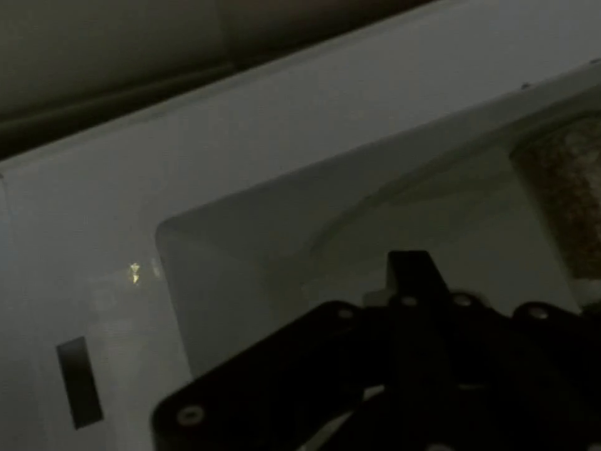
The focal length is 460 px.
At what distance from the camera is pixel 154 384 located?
13.5 cm

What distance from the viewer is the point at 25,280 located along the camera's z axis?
146mm

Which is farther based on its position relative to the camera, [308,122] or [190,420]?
[308,122]

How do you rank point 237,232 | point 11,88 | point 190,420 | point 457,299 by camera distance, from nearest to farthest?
point 190,420, point 457,299, point 11,88, point 237,232

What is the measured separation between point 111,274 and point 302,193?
6.9cm

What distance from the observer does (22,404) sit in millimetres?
133

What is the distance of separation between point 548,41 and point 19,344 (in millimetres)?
185

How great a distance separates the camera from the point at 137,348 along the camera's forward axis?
138mm

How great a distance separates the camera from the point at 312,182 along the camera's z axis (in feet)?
0.523

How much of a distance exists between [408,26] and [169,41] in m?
0.078

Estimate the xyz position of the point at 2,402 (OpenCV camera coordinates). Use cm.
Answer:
(-8.0, 4.8, 12.8)

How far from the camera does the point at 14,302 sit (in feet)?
0.465

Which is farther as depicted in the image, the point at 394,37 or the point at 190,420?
the point at 394,37

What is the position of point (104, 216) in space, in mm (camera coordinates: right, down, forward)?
(-61, -3, 146)

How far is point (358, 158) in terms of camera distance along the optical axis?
152mm

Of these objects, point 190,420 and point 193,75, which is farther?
point 193,75

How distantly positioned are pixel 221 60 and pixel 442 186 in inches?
5.40

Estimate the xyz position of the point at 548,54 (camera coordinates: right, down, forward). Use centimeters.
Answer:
(7.7, -5.3, 14.0)

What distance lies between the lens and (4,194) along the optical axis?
0.153m

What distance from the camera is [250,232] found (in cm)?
19.8

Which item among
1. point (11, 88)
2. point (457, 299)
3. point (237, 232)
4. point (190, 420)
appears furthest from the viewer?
point (237, 232)

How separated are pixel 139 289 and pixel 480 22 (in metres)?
0.135

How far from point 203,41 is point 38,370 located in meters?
0.116
